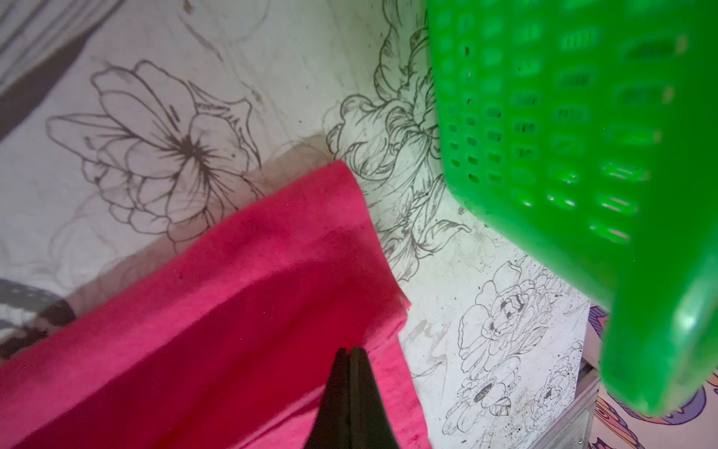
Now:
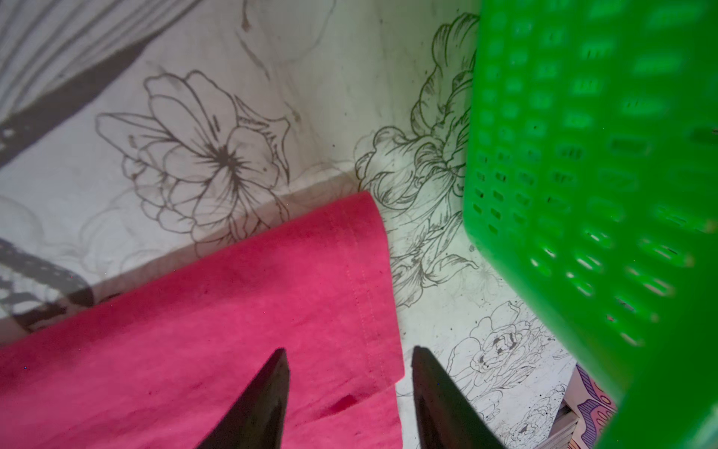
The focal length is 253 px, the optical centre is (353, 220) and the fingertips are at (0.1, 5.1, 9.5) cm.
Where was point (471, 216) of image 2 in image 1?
[452, 172]
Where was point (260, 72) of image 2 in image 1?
[211, 54]
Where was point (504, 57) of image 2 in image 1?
[452, 1]
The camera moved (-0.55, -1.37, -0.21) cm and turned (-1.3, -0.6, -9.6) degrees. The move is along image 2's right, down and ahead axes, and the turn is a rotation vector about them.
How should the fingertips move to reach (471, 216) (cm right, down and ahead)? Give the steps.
Same point in image 1: (452, 172)
Lens distortion: small, but non-square pixels can throw off triangulation
Depth by eye ≈ 12.4 cm
Right of the camera = (x - centre x) * depth / focal length = (471 - 353) * 12.4 / 253 = 5.8 cm
Down from the camera = (y - centre y) * depth / focal length = (216 - 220) * 12.4 / 253 = -0.2 cm
From the fingertips = (right, down, depth) - fingertips = (5.8, -0.2, 12.4) - (0.1, 5.1, 9.5) = (5.7, -5.3, 2.9) cm
Between the fingers? no
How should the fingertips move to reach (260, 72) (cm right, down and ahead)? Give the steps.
Same point in image 1: (211, 54)
Lens distortion: small
With the camera's turn undone = (211, 54) rotated by (1.3, 0.6, 9.6) degrees = (243, 25)
Parallax in y = 25 - 72 = -47 px
Pixels from centre = 25 - 220 = -195 px
Depth = (focal length * move down - pixels from centre * move ahead) / parallax = (253 * (-1.37) - (-195) * (-0.21)) / (-47) = (-346.61 - 40.95) / (-47) = -387.56 / (-47) = 8.2 cm
Right of the camera ≈ -3.0 cm
Down from the camera ≈ -4.5 cm
From the fingertips = (right, down, depth) - fingertips = (-3.0, -4.5, 8.2) - (0.1, 5.1, 9.5) = (-3.1, -9.6, -1.3) cm
Between the fingers? no
